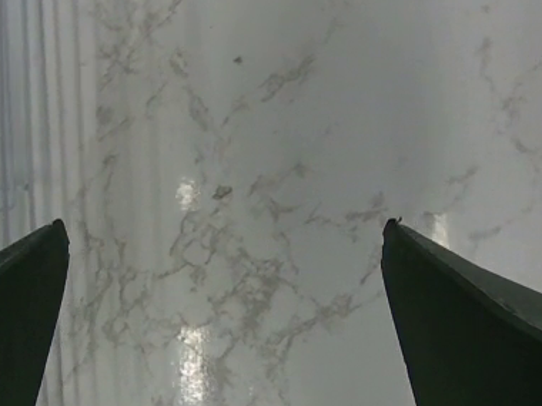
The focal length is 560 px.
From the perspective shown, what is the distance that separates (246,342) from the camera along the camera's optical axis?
0.349 metres

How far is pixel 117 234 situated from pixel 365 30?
0.200 metres

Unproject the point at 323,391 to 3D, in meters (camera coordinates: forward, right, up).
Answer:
(0.341, 0.030, -0.111)

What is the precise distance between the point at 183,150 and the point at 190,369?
0.455 feet

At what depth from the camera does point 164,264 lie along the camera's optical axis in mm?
356

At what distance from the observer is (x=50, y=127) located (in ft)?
1.201

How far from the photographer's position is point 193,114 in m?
0.345

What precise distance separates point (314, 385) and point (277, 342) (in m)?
0.033

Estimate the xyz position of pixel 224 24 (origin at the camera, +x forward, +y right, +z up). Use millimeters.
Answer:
(337, -29, 110)

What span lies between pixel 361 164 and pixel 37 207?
218mm

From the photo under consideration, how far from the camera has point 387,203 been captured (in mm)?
326

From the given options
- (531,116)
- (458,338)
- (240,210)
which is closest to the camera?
(458,338)

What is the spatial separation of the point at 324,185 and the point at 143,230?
119 millimetres

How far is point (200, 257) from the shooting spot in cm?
35.1

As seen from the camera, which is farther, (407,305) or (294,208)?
(294,208)

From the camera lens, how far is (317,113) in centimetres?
33.0

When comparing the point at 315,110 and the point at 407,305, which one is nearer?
the point at 407,305

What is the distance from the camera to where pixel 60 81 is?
14.26 inches

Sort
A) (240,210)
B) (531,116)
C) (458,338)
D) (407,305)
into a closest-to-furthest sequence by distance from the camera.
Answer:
(458,338) → (407,305) → (531,116) → (240,210)

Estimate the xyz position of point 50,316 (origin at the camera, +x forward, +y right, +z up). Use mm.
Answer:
(135, -54, -28)

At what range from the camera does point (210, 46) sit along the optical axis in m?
0.340

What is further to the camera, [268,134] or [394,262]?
[268,134]

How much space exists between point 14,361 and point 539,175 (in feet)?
0.924
